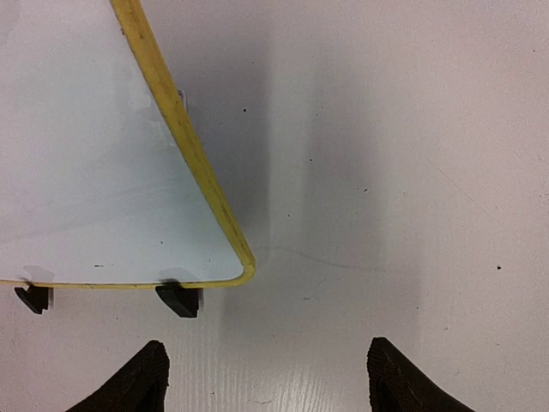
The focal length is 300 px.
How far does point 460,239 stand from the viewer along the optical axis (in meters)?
0.165

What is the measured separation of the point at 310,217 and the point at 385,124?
0.086 metres

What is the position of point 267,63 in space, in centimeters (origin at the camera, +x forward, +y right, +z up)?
(22.8, -0.1, 12.0)

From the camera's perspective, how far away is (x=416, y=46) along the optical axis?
0.207 m

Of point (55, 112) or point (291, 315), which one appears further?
point (291, 315)

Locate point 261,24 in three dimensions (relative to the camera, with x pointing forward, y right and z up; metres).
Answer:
(0.243, -0.007, 0.172)

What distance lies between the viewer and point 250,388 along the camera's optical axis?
0.166 metres

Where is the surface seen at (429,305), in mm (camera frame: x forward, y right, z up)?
(159, 100, -62)

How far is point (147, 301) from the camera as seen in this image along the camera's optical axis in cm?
19.3

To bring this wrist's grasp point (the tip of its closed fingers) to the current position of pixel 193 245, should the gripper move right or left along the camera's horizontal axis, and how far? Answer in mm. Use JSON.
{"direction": "left", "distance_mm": 37}

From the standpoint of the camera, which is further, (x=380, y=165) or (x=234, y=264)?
(x=380, y=165)

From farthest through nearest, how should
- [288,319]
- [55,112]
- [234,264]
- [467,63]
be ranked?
[467,63]
[288,319]
[234,264]
[55,112]

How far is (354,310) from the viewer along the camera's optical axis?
6.60 inches

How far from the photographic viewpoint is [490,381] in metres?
0.135

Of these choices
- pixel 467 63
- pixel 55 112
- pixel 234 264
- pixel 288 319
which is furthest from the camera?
pixel 467 63

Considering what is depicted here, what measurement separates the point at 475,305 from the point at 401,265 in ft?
0.198

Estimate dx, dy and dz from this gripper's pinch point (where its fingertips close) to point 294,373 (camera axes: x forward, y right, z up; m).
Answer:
(0.070, 0.014, -0.053)

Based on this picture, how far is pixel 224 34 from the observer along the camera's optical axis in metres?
0.248

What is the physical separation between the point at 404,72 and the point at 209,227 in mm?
193

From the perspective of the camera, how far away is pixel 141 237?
0.432 feet

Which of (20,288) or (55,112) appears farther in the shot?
(20,288)

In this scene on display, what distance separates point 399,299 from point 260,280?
0.290 ft

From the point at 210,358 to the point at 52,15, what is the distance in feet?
0.643

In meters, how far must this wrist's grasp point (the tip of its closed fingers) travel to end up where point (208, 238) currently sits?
0.059

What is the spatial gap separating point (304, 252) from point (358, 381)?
0.295ft

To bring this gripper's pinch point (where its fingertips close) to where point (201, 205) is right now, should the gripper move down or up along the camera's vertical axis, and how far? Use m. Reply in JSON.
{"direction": "up", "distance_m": 0.052}

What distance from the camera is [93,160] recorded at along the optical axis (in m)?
0.097
